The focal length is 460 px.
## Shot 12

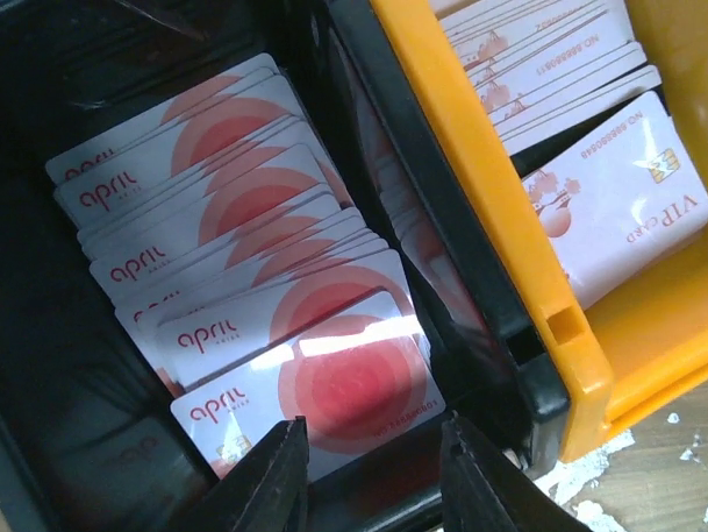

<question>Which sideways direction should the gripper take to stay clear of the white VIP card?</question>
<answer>left</answer>
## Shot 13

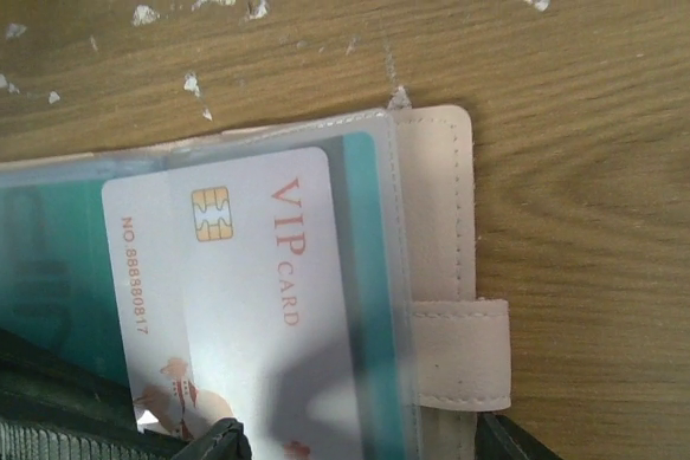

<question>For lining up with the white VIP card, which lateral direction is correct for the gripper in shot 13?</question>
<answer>left</answer>
